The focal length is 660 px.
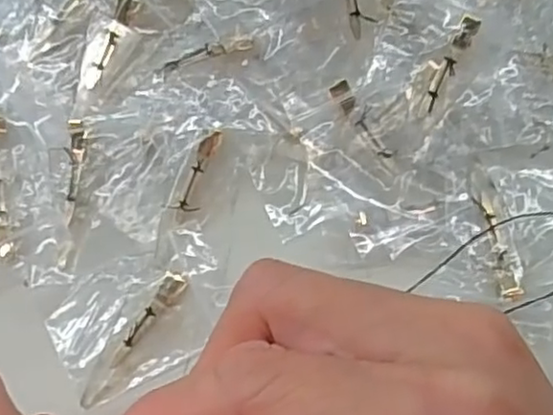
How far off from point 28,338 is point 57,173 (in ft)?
0.219

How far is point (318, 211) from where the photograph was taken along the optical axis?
10.71 inches

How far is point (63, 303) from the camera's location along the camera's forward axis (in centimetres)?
26.8

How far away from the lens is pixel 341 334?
0.143 meters

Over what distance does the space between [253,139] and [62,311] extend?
104 millimetres

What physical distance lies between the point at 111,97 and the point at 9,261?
78 millimetres

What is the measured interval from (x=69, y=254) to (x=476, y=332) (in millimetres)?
185

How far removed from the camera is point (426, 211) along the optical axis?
0.872ft

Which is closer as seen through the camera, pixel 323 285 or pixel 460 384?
pixel 460 384

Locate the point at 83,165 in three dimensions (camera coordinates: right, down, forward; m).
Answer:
(-0.079, -0.017, 0.276)

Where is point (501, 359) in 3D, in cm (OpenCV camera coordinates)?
(4.5, 3.1, 13.3)

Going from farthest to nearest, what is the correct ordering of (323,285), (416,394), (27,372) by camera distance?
(27,372)
(323,285)
(416,394)

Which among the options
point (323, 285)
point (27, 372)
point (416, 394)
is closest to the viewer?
point (416, 394)

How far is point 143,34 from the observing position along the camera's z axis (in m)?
0.282

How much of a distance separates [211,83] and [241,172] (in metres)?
0.038

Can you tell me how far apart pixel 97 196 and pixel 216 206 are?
0.049 meters

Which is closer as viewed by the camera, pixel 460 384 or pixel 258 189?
pixel 460 384

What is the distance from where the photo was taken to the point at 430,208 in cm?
26.6

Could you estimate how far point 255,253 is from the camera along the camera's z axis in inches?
10.59

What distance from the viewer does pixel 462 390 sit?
12.0 centimetres

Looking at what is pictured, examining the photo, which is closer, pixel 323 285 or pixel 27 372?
pixel 323 285

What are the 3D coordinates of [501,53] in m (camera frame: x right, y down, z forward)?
(0.091, -0.062, 0.266)

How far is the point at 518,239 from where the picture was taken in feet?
0.850
